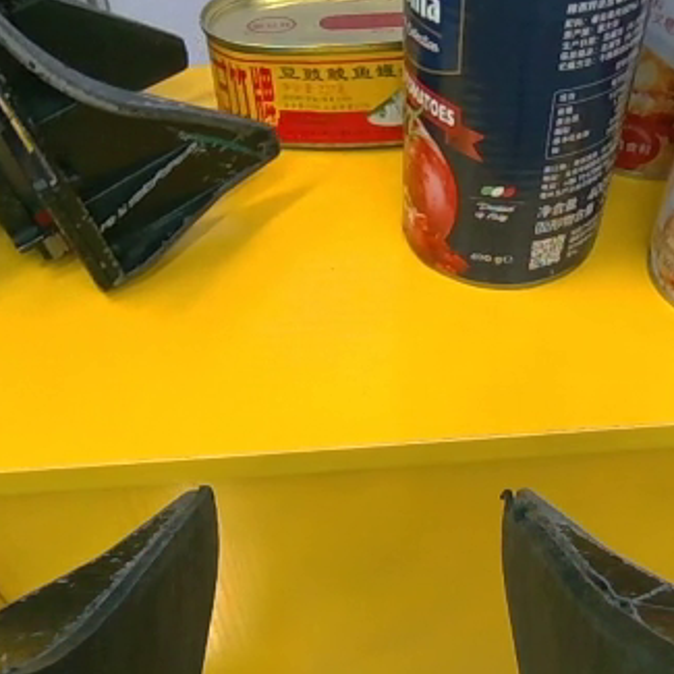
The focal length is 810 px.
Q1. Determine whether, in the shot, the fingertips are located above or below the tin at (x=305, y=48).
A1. below

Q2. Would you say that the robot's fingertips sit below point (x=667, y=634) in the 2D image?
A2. no

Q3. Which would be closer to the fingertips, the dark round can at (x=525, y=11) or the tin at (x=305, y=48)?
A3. dark round can

